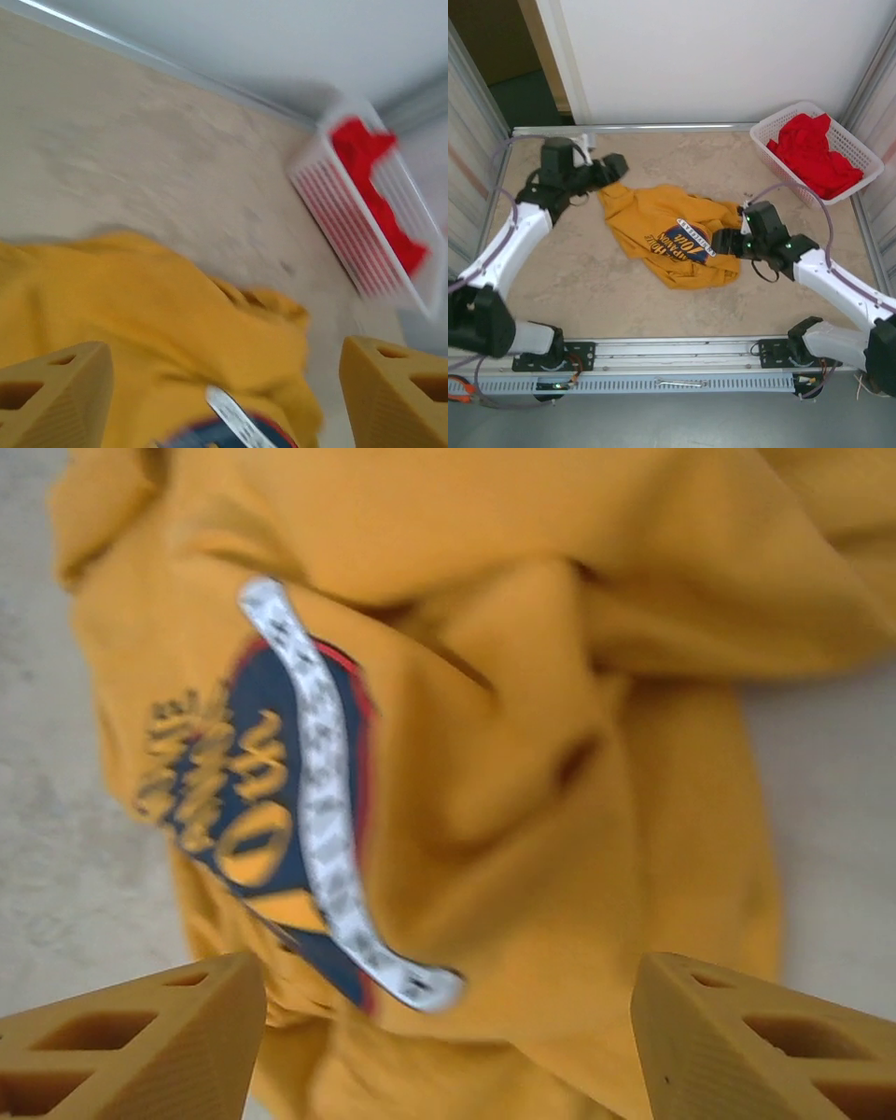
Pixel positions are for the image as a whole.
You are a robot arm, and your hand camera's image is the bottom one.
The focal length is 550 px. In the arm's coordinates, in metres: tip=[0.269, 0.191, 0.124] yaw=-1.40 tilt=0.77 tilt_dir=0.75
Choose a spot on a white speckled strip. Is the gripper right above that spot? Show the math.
White speckled strip: pixel (329, 826)
Where the gripper would land: (540, 945)
Gap right in the image ≈ -0.052 m
Gap up in the image ≈ 0.029 m
Image right, in the arm's axes = (cos(yaw), sin(yaw)) = (cos(-1.40), sin(-1.40)) = (0.170, -0.985)
Image up, in the arm's axes = (-sin(yaw), cos(yaw)) = (0.985, 0.170)
Move = gap right × image right + gap up × image up = -0.052 × (0.170, -0.985) + 0.029 × (0.985, 0.170) = (0.020, 0.056) m
New position = tip + move = (0.269, 0.191) + (0.020, 0.056) = (0.289, 0.247) m
Distance to move = √(0.020² + 0.056²) = 0.059 m
Lined up (within 0.02 m)? 0.059 ≥ 0.02, so no
